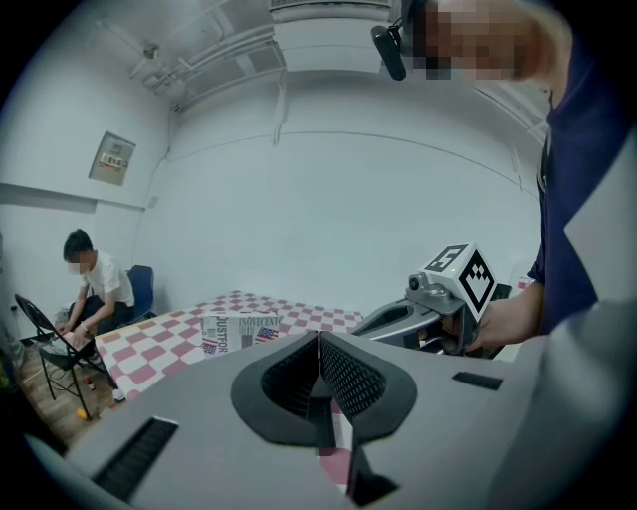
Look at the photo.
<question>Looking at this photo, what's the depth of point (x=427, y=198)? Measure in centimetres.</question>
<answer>Around 95.0 cm.</answer>
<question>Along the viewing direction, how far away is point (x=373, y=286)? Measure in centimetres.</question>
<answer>It's roughly 103.2 cm from the lens.</answer>
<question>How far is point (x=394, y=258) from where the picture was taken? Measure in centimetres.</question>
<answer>The depth is 100.5 cm.</answer>
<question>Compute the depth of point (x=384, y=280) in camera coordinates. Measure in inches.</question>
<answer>I'd estimate 40.1 in.</answer>
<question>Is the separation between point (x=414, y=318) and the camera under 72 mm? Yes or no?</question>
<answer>no</answer>
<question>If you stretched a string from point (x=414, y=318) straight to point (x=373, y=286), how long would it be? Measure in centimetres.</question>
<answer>Around 94.7 cm, point to point.</answer>
